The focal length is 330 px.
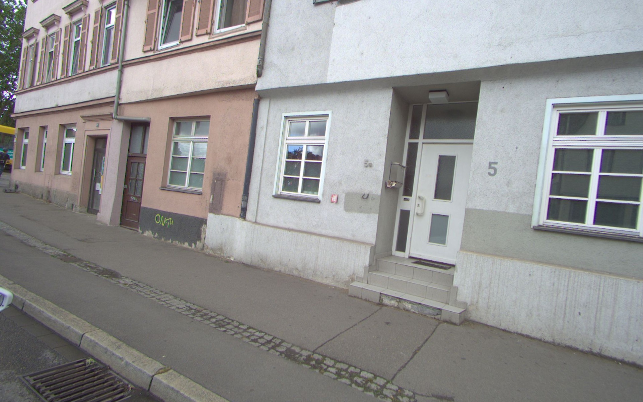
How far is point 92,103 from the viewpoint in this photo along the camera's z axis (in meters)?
10.7

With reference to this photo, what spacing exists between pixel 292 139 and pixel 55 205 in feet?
35.3

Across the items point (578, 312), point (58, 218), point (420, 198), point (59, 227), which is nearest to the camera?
point (578, 312)

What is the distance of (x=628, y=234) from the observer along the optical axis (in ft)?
13.2

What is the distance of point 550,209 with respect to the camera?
4.44m

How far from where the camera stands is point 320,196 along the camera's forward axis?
632 centimetres

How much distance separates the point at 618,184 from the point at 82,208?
44.9ft

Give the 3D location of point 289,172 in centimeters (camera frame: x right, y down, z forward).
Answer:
(-72, -79, 709)

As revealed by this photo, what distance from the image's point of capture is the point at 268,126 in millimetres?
7049

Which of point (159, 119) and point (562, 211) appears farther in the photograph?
point (159, 119)

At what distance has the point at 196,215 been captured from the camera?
794 cm

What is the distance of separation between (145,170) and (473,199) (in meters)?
8.25

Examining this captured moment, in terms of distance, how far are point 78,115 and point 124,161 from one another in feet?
11.4

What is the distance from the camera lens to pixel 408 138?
6361 mm

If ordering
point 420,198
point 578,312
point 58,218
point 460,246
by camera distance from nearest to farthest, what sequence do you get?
1. point 578,312
2. point 460,246
3. point 420,198
4. point 58,218

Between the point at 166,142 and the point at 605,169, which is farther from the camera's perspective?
the point at 166,142

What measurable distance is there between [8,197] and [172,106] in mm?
9628

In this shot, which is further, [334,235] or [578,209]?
[334,235]

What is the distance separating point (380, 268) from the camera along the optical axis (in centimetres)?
568

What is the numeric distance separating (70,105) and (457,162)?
42.8 feet

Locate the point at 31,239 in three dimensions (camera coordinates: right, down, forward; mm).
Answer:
(-6126, 595, 6945)

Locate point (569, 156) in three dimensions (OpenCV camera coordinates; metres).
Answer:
(3.28, -0.69, 4.39)

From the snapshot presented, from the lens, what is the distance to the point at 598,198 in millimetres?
4153
